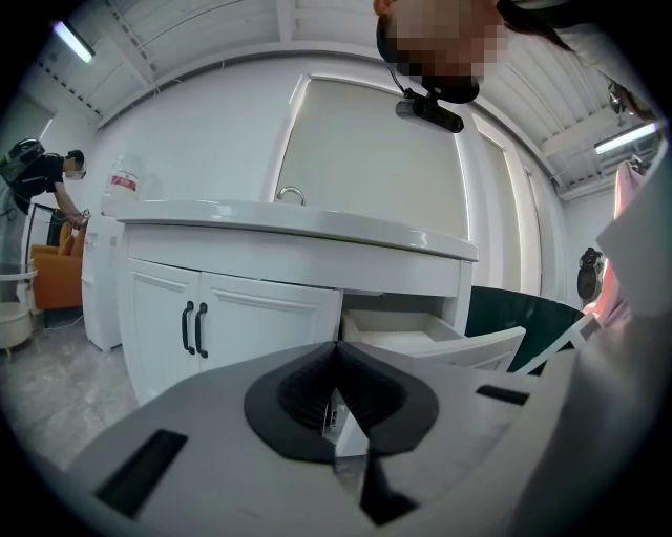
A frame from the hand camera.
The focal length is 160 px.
camera-to-spot at pixel (305, 220) distance: 10.8 inches.
distance the spot at pixel (444, 194) to the spot at pixel (387, 218): 23.3 inches.
the spot at pixel (444, 194) z distance from camera: 41.7 inches.
the spot at pixel (392, 234) range from camera: 11.7 inches.
which farther the spot at pixel (234, 260) vs the spot at pixel (387, 218): The spot at pixel (387, 218).
